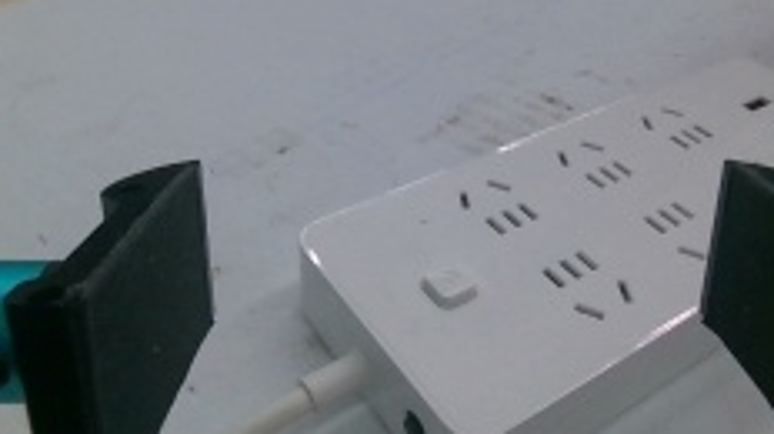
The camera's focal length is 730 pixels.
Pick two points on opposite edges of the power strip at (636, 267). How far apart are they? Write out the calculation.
Physical span ≈ 9.0 cm
Opposite edges: (547, 132), (698, 360)
Apparent span = √((698 - 547)² + (360 - 132)²) = 273 px
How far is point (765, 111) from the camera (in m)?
0.27
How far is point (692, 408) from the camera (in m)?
0.20
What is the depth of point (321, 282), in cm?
20.2
